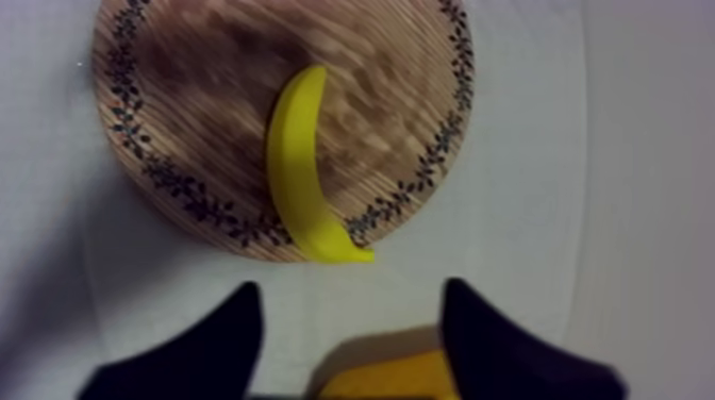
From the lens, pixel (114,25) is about 21.1 cm away.
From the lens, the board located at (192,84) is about 25.0 cm away.
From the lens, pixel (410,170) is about 33.2 cm away.
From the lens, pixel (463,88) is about 34.5 cm away.
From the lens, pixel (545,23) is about 39.9 cm away.
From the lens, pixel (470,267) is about 39.5 cm away.
